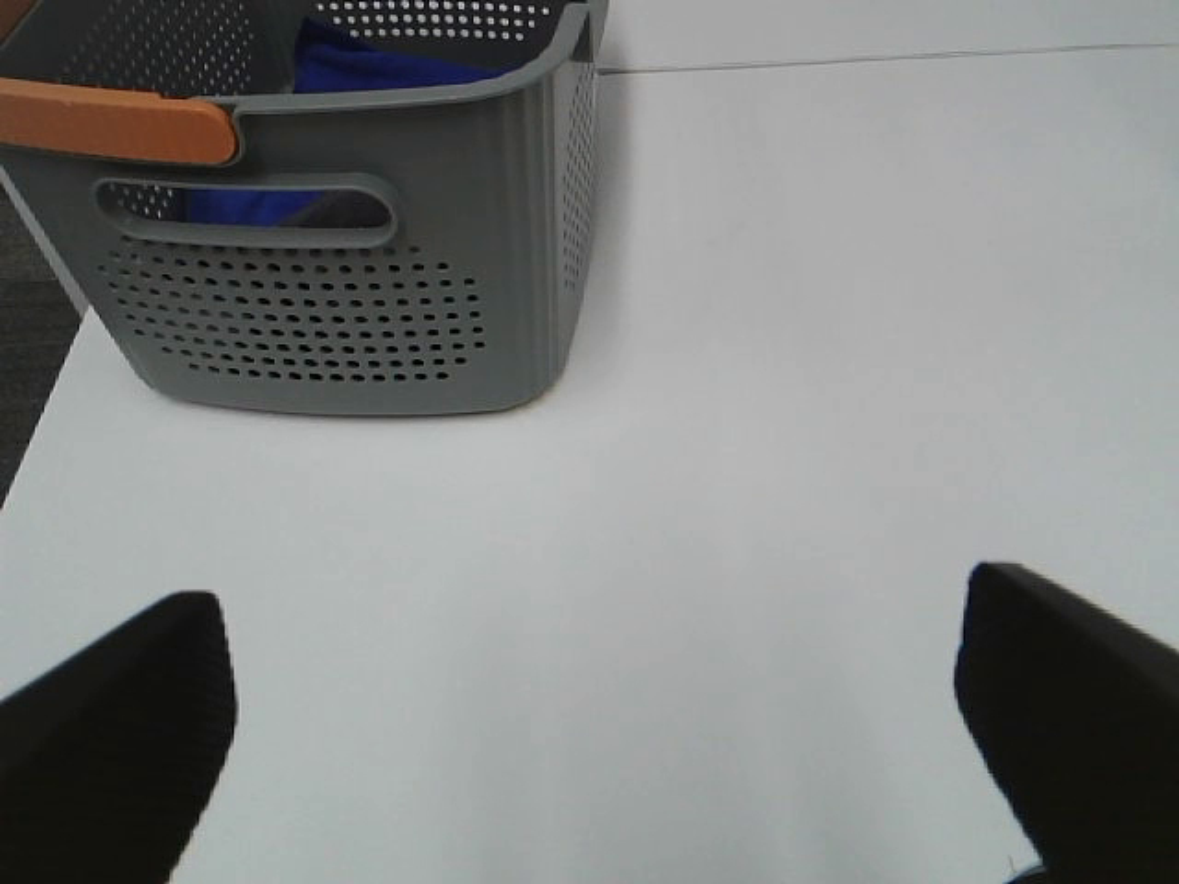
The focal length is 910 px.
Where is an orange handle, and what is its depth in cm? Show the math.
Position in the image: (111, 120)
Opposite edges: (115, 159), (121, 91)
Size in the image = sqrt((121 - 115)^2 + (159 - 91)^2) = 68 px
Real size ≈ 2.5 cm
Depth = focal length * real size / size in the image = 910 * 2.5 / 68 = 33.5 cm
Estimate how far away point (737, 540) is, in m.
0.425
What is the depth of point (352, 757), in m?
0.360
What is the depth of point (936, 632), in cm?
39.6
